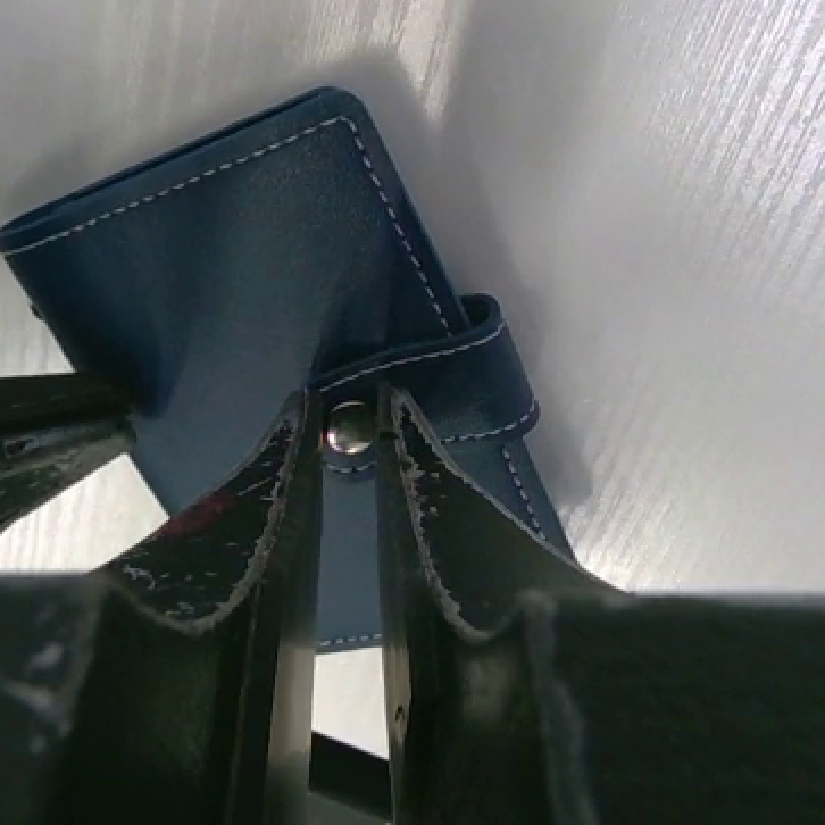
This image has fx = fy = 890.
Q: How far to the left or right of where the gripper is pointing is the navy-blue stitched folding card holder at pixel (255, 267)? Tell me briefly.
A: Best guess: 1.6 cm left.
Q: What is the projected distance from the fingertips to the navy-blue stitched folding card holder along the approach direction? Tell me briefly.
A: About 1.8 cm along the axis.
